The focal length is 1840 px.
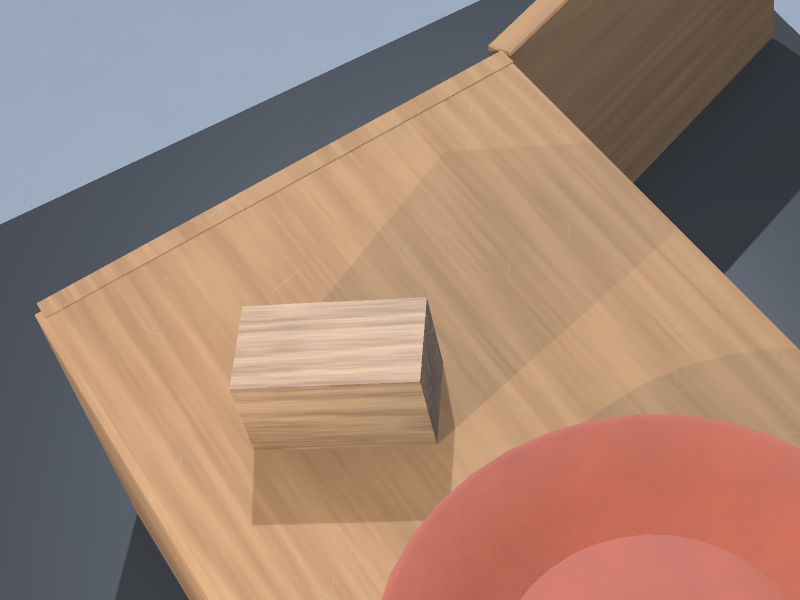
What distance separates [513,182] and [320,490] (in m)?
0.178

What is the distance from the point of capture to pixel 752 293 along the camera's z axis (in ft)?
3.232

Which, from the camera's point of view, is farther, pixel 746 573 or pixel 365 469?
pixel 365 469

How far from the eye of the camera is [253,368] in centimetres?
73.4

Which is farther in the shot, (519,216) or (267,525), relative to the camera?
(519,216)

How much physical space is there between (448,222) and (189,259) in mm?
119

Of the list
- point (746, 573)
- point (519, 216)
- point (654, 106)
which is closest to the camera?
point (746, 573)

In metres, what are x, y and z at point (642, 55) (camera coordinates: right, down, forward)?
(0.130, -0.131, 0.986)

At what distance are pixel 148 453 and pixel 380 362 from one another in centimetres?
11.5

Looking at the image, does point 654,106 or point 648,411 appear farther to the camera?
point 654,106

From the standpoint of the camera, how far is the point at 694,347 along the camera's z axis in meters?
0.759

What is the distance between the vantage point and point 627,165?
103.0cm

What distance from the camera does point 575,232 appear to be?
809 millimetres

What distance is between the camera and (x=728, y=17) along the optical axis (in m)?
1.043

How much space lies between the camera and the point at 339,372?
72.6 cm

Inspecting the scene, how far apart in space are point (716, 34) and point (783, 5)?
1.320 m

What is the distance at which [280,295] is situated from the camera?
81.4cm

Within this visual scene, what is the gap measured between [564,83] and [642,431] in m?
0.276

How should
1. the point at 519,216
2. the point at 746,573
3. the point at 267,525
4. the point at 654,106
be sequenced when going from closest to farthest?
1. the point at 746,573
2. the point at 267,525
3. the point at 519,216
4. the point at 654,106

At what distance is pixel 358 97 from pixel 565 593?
0.503 metres

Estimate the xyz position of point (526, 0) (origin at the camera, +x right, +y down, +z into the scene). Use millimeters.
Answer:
(80, -189, 1159)

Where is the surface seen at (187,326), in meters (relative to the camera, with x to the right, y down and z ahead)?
(-0.094, 0.012, 0.812)

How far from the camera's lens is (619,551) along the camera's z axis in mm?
700
